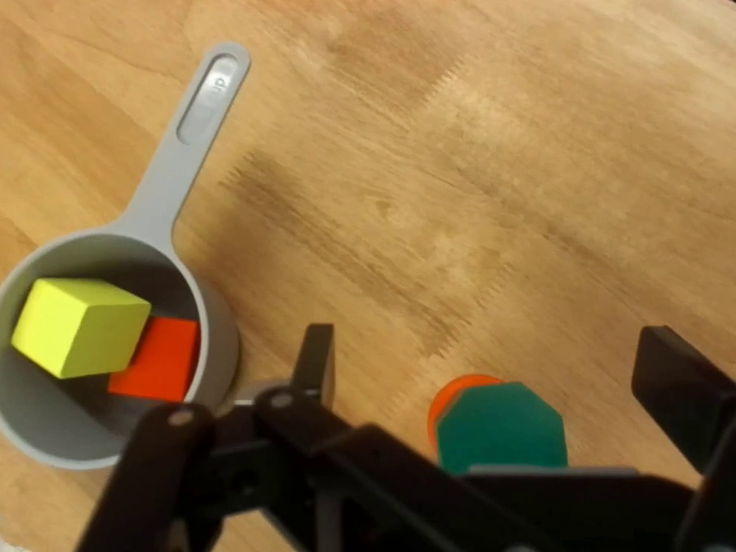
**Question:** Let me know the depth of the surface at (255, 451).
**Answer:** 11.1 centimetres

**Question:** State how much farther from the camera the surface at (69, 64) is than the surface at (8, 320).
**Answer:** 7.9 centimetres

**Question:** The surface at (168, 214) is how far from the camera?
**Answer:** 21.1 centimetres

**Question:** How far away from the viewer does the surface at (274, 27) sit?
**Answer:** 28.7 centimetres

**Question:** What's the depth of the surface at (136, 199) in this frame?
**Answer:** 21.3 centimetres

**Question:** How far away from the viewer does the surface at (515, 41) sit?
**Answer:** 27.3 centimetres

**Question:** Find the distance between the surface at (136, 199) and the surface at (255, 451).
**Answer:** 13.6 centimetres

